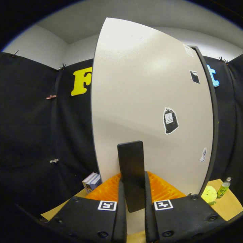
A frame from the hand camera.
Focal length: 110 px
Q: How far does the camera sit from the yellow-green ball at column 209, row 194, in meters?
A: Somewhere near 0.346 m.
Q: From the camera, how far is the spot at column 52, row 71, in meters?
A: I'd say 0.896 m.
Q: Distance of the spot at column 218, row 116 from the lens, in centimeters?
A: That's 69.7 cm.
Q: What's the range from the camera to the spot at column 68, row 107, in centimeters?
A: Roughly 93.7 cm.
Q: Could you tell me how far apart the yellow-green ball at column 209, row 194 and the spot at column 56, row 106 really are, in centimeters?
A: The distance is about 144.2 cm.
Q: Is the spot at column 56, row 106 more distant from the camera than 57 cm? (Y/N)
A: Y
